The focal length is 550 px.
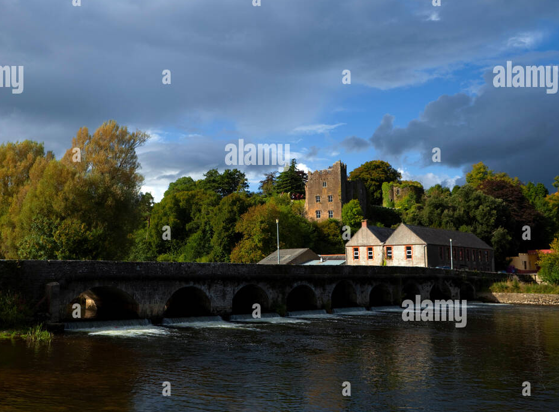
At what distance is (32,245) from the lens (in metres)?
36.5

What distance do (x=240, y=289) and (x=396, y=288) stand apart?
18615mm

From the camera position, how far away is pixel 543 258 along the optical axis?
2519 inches

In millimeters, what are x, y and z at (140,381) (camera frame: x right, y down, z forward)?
(-4152, 5241, 16477)

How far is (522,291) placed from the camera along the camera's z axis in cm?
6033

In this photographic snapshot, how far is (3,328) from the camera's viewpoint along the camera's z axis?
82.5ft

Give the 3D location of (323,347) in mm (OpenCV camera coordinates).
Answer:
(1935, 6253, 24701)

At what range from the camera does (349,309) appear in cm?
4587

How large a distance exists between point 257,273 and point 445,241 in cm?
3758

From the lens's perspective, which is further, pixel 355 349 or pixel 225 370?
pixel 355 349

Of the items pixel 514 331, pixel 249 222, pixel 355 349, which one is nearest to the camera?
pixel 355 349

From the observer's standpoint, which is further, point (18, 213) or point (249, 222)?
point (249, 222)

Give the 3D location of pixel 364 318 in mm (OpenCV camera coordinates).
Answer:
(5971, 7949, 39474)

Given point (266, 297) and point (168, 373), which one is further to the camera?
point (266, 297)

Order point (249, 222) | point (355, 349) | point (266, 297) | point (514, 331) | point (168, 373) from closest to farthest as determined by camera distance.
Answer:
point (168, 373) < point (355, 349) < point (514, 331) < point (266, 297) < point (249, 222)

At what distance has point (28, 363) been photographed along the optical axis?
18401 mm

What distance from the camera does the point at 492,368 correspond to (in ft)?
65.6

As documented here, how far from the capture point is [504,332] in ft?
104

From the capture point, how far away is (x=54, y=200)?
135 ft

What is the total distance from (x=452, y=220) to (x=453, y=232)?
24.0ft

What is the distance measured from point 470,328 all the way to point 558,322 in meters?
9.00

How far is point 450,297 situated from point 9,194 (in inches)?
1779

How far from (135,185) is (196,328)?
20.4 meters
